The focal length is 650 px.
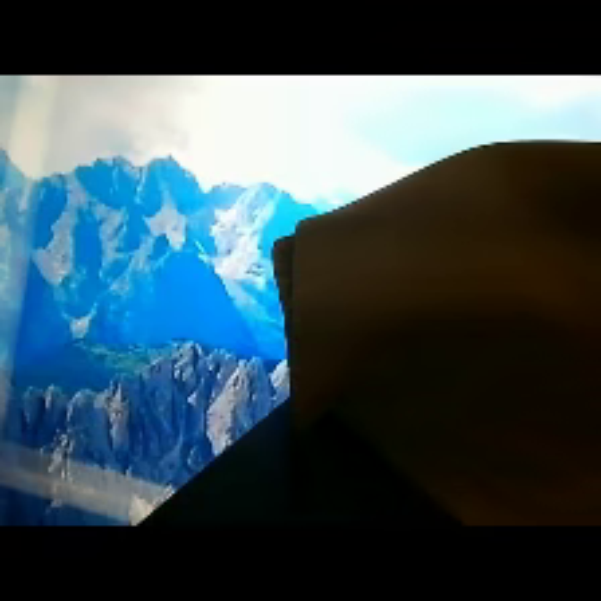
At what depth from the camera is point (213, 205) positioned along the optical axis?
0.350 metres

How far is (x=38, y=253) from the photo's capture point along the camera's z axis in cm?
38.3

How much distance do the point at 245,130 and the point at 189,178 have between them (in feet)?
0.134

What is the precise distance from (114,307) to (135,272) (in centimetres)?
2.4

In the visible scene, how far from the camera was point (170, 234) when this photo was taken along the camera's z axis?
35.9 cm

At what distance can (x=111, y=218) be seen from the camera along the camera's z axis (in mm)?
369

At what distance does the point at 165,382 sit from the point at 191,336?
3.0 cm

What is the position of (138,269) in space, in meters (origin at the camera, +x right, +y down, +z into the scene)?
(-0.081, -0.025, 0.366)

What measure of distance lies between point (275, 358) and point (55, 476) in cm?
15.6

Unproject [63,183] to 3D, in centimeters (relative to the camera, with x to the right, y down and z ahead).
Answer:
(-12.7, -7.5, 37.6)

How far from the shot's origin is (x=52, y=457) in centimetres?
38.4

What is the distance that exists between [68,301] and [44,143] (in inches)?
3.71

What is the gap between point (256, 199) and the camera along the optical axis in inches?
13.50

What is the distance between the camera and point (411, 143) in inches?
12.43

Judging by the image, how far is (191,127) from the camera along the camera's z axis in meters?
0.350

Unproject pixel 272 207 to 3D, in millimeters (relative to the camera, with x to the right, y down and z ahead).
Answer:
(-4, -55, 341)

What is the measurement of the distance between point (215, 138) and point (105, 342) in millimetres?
132

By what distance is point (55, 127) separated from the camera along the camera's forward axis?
1.233 ft
